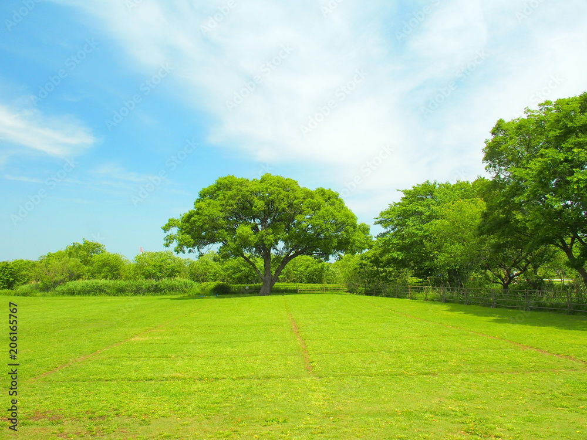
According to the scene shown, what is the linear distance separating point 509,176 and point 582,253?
18.3 ft

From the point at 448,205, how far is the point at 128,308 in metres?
22.6

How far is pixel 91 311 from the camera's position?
784 inches

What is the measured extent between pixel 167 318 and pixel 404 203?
25664 millimetres

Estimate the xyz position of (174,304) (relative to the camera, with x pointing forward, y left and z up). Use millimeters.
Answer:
(24609, 7868, -5615)

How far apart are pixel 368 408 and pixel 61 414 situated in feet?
13.5

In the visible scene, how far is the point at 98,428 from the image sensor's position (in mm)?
4508

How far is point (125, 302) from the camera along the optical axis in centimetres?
2788

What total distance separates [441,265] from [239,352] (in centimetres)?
2403

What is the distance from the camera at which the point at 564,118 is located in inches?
597

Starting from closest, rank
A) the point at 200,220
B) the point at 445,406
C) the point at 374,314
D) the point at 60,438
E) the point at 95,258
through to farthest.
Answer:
the point at 60,438
the point at 445,406
the point at 374,314
the point at 200,220
the point at 95,258

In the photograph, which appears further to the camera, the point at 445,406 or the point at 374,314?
the point at 374,314

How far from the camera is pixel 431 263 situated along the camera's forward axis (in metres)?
31.5

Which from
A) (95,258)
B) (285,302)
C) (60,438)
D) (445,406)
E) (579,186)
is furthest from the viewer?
(95,258)

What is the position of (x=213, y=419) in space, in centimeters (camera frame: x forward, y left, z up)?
(472, 102, -254)

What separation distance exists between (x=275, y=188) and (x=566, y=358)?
88.6 feet

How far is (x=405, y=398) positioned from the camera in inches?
215

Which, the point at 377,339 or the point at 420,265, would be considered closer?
the point at 377,339

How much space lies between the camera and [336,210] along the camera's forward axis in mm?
34562

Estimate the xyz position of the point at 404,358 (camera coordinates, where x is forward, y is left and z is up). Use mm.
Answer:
(7891, -2361, -2946)

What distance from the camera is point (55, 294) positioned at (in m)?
40.5

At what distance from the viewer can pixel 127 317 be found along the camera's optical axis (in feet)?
54.3
